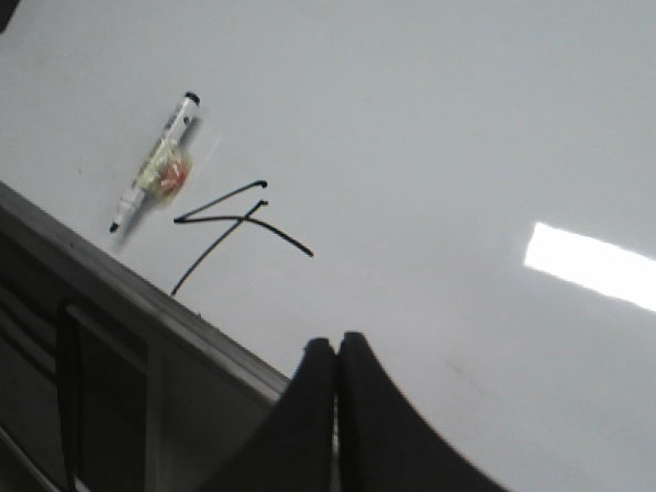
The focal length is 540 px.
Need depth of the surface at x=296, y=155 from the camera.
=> 419 mm
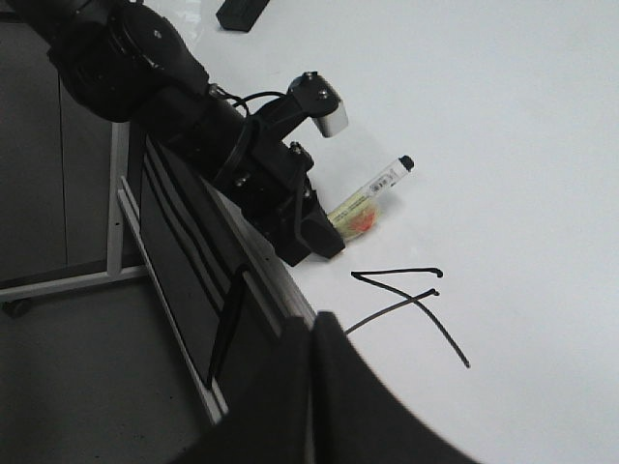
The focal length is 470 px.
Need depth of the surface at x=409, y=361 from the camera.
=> 373 mm
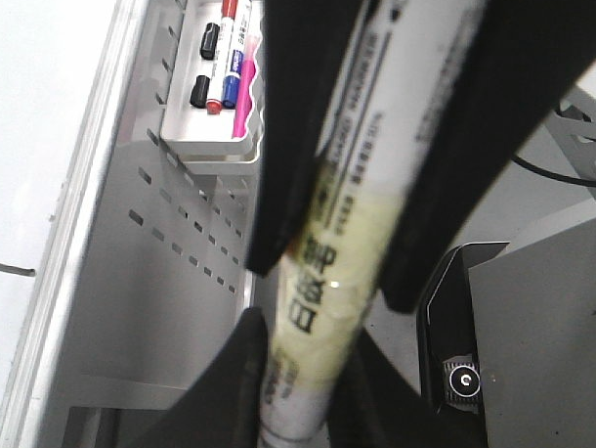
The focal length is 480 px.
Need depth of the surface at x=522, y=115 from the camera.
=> 73 mm
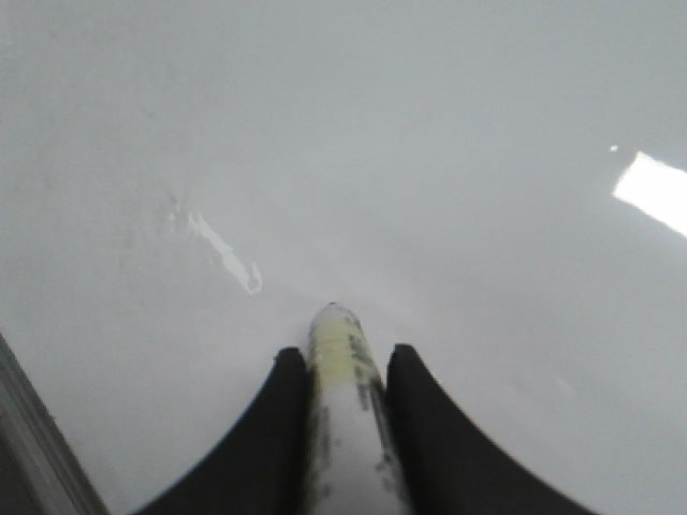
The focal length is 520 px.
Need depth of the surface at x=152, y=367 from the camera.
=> 196 mm
